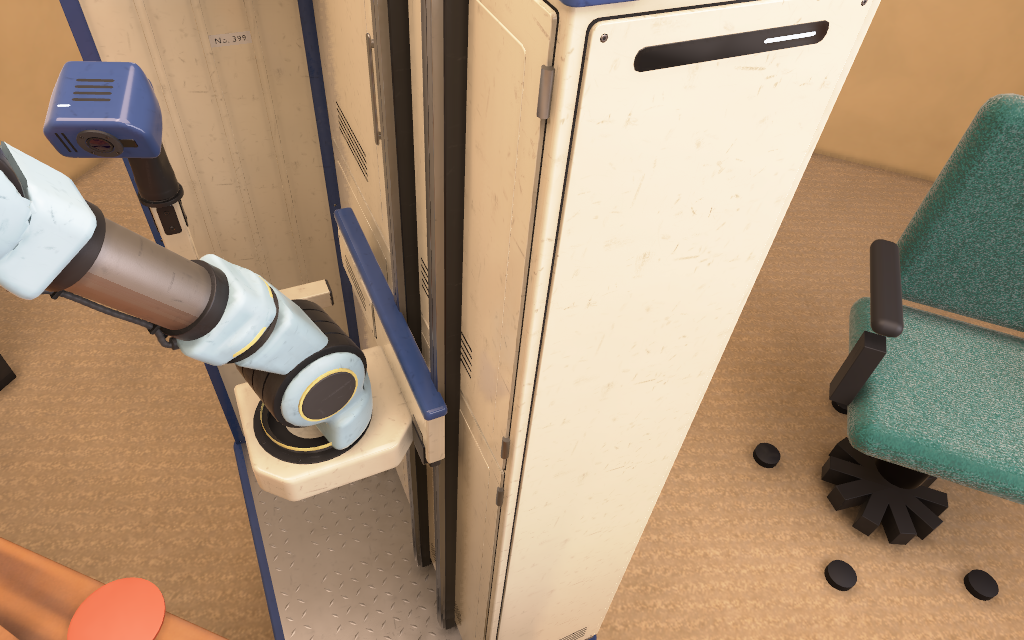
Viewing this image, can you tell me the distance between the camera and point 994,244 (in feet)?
4.79

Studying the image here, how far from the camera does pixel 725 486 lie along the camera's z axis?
1837 mm

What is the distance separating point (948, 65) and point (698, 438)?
6.276 ft

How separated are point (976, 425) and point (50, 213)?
1638 millimetres

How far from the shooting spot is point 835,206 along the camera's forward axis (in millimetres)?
2786

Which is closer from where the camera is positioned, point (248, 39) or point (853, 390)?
point (248, 39)

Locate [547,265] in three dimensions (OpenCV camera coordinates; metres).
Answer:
(0.027, -0.041, 0.516)

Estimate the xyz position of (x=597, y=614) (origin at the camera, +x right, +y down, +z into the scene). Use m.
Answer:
(0.157, 0.542, 1.252)

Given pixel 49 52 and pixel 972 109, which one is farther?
pixel 972 109

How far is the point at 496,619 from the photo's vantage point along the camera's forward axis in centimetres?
103.6

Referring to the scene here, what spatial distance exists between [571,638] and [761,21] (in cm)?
116.9

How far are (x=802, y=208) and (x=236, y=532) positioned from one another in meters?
2.36

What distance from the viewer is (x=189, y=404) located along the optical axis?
189.9 cm

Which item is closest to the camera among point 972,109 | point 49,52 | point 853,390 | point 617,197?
point 617,197

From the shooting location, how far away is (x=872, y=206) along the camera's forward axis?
280.5 cm

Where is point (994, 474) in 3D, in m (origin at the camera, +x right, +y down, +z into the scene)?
(0.968, 0.310, 1.363)

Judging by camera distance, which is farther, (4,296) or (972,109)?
(972,109)

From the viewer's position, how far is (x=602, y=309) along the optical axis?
22.92 inches

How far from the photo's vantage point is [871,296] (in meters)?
1.41

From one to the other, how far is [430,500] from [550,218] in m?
0.86

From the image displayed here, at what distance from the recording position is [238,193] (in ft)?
3.89

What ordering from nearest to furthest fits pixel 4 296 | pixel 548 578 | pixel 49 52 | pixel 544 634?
pixel 548 578 → pixel 544 634 → pixel 4 296 → pixel 49 52

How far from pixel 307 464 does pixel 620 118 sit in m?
0.57
